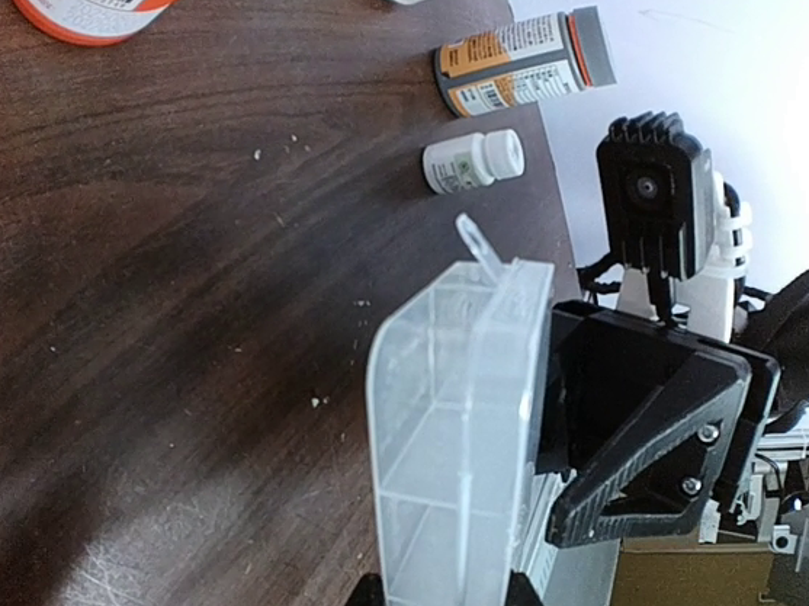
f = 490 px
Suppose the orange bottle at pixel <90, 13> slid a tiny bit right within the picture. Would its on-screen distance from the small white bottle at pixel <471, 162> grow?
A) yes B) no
B) no

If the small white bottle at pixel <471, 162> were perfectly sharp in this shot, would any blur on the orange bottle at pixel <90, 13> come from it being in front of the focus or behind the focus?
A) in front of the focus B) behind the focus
A) in front of the focus

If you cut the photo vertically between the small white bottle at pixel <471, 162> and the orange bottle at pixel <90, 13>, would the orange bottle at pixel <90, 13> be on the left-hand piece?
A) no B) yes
B) yes

